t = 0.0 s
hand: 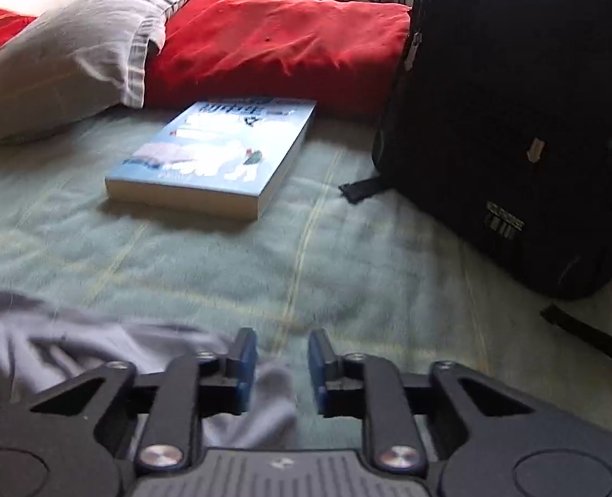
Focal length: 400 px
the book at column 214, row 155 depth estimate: 43.5 cm
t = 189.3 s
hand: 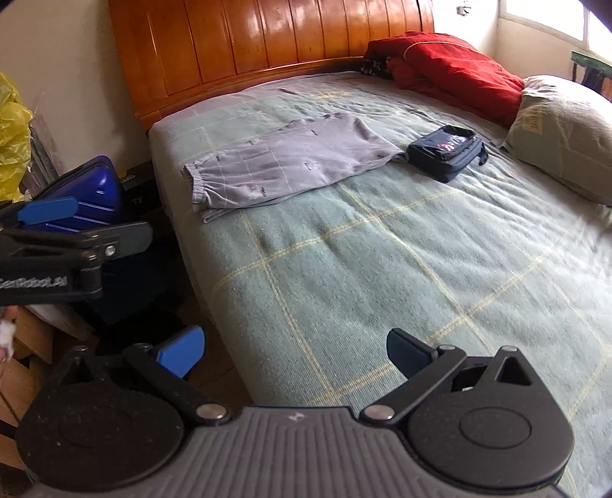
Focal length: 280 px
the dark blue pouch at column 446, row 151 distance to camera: 37.9 cm
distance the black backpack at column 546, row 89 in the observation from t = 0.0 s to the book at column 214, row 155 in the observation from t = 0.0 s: 34.7 cm
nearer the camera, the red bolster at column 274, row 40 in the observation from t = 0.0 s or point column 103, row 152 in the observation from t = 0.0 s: point column 103, row 152 in the observation from t = 0.0 s
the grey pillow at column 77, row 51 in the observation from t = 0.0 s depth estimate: 49.3 cm
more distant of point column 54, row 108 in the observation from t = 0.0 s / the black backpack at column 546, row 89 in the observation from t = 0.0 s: point column 54, row 108 in the observation from t = 0.0 s
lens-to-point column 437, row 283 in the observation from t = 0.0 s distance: 33.8 cm
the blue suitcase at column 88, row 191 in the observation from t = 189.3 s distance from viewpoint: 53.5 cm
